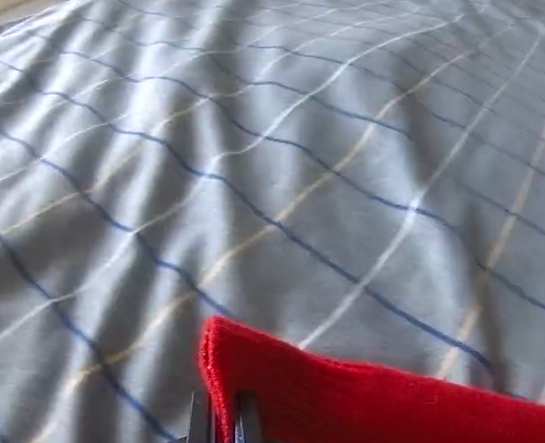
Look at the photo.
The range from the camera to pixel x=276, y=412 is 4.4 inches.
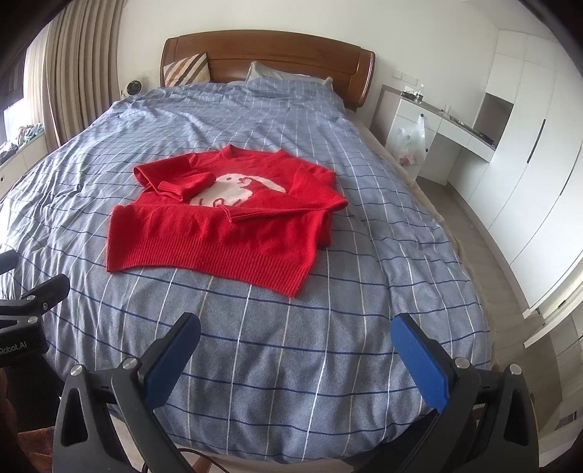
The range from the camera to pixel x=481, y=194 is 62.5 inches.
